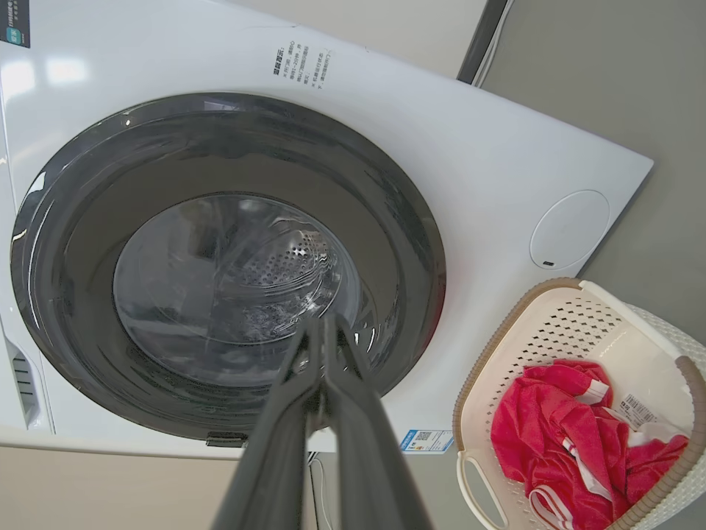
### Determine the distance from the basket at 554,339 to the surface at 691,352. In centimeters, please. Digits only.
17.6

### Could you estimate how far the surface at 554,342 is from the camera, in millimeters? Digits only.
505

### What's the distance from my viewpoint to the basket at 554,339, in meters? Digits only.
0.501

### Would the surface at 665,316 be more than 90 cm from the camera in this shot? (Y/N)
N

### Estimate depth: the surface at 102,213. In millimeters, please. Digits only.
326

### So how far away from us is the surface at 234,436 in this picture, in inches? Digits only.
20.9

